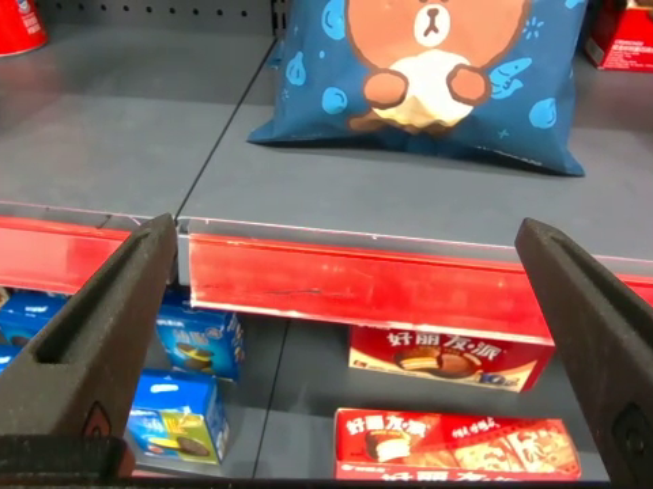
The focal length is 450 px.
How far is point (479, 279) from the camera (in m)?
0.224
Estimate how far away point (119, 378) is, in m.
0.084
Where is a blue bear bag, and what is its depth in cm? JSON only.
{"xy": [426, 76], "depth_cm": 25.7}
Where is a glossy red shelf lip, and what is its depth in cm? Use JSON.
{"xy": [12, 251], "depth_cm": 25.0}
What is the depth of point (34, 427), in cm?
6.2
